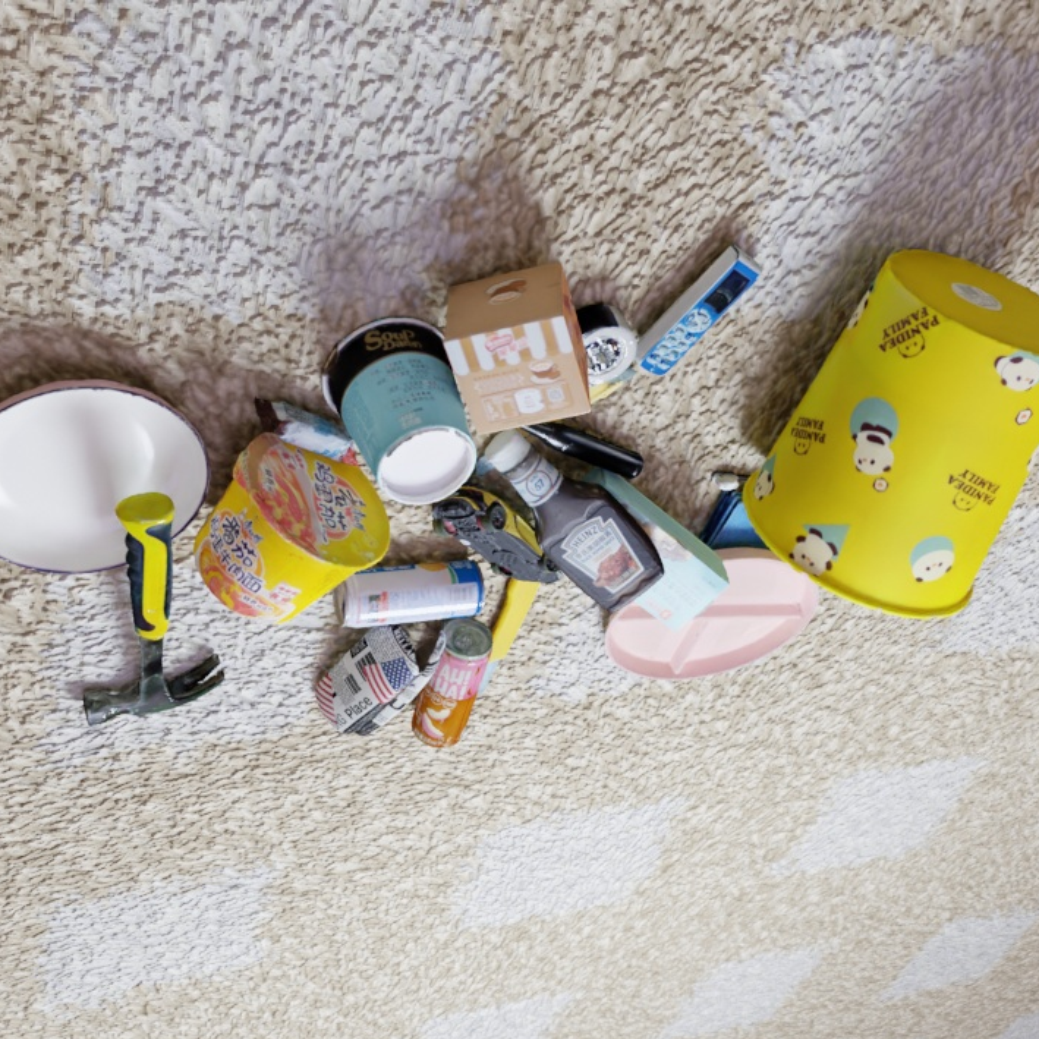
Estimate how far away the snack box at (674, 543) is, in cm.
126.7
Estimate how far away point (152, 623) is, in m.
1.13
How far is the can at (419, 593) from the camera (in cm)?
124.7
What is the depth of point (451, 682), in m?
1.33
